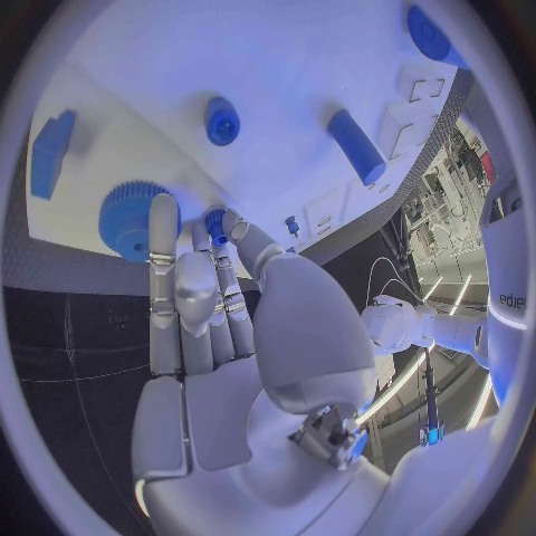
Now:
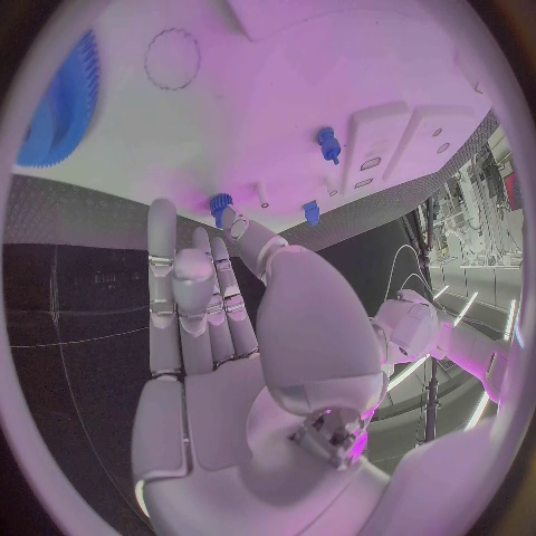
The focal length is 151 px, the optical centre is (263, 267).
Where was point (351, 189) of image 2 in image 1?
[316, 235]
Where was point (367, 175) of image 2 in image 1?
[325, 226]
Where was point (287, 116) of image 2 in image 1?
[267, 220]
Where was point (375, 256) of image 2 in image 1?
[357, 270]
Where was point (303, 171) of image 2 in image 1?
[280, 237]
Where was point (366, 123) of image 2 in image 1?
[313, 208]
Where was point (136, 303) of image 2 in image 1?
[147, 339]
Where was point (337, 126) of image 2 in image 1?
[296, 213]
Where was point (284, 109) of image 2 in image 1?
[265, 218]
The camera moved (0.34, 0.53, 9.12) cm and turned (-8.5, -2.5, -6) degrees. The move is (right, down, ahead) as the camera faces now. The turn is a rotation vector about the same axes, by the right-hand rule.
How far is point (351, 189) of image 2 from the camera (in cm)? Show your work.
In image 1: (316, 235)
Lens distortion: too large to triangulate
Estimated depth ≈ 16.2 cm
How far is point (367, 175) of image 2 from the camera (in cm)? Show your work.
In image 1: (325, 226)
Lens distortion: too large to triangulate
Estimated depth ≈ 13.8 cm
